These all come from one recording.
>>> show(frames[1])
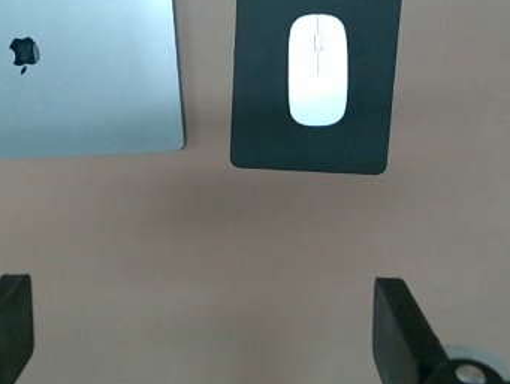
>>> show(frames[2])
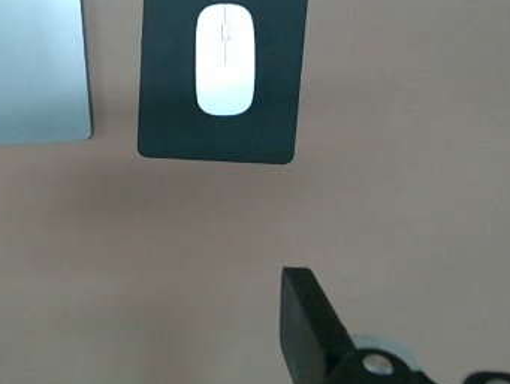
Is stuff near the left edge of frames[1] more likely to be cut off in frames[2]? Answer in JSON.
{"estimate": "yes"}
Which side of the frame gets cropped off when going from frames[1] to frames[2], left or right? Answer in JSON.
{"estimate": "left"}
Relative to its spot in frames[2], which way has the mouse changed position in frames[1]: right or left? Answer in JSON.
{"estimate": "right"}
